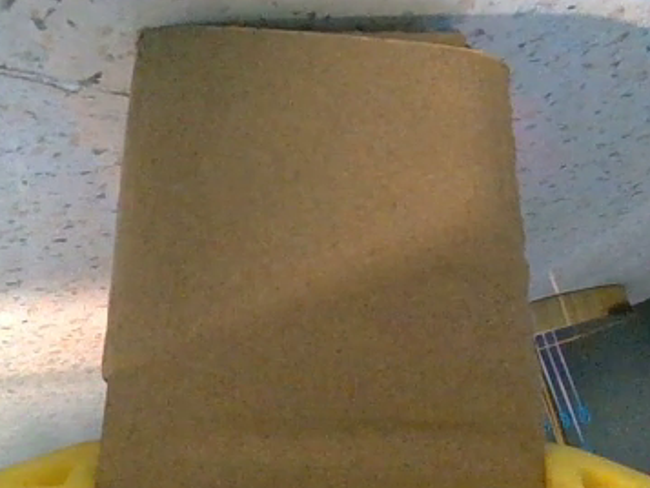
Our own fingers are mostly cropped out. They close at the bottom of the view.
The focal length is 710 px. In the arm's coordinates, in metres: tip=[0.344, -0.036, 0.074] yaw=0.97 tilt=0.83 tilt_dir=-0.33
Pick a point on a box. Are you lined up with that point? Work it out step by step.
Box: pixel (312, 334)
Spot straight below the gripper: (206, 61)
Gap right in the image ~ 0.004 m
Gap up in the image ~ 0.019 m (as if seen from straight overhead; perspective puts the point's pixel below the landing spot)
Image right, in the arm's axes = (cos(yaw), sin(yaw)) = (cos(0.97), sin(0.97)) = (0.565, 0.825)
Image up, in the arm's axes = (-sin(yaw), cos(yaw)) = (-0.825, 0.565)
Move = gap right * image right + gap up * image up = 0.004 * (0.565, 0.825) + 0.019 * (-0.825, 0.565) = (-0.013, 0.014) m
Goal = tip + move = (0.344, -0.036) + (-0.013, 0.014) = (0.331, -0.022) m
Distance to move = sqrt((-0.013)**2 + 0.014**2) = 0.019 m
Lined up (within 0.02 m)? 0.019 < 0.02, so yes
